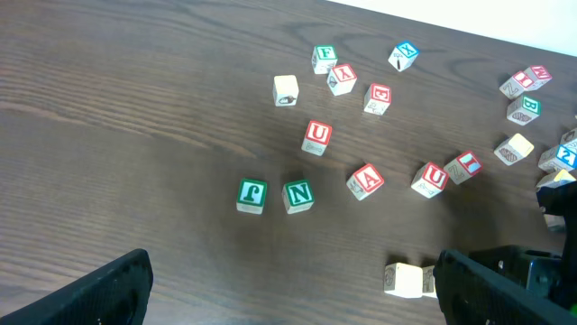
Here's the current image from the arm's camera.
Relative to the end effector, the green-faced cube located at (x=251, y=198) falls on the left.
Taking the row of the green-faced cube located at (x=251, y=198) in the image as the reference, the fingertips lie below it.
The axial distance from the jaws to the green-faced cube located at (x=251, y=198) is 0.205 m.
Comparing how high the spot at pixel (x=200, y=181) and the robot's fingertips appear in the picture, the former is higher.
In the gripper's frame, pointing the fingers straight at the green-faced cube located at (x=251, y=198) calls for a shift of 0.044 m left and 0.106 m down.
